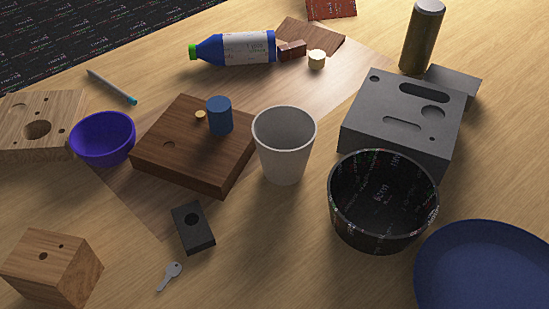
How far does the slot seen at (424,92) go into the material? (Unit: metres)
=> 0.022
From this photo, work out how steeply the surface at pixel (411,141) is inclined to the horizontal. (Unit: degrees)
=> 0
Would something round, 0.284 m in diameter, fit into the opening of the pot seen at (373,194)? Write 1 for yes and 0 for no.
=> 0
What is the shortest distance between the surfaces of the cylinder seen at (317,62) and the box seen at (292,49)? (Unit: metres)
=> 0.017
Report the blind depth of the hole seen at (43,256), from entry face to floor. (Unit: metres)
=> 0.007
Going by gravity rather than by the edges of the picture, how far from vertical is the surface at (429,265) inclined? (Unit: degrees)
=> 68
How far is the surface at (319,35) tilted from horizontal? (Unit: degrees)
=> 12
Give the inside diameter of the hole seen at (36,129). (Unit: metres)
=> 0.045
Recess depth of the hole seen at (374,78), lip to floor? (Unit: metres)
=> 0.005
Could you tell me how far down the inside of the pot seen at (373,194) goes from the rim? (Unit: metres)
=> 0.059
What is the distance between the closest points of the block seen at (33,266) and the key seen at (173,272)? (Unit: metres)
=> 0.078
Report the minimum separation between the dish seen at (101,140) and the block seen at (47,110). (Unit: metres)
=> 0.009
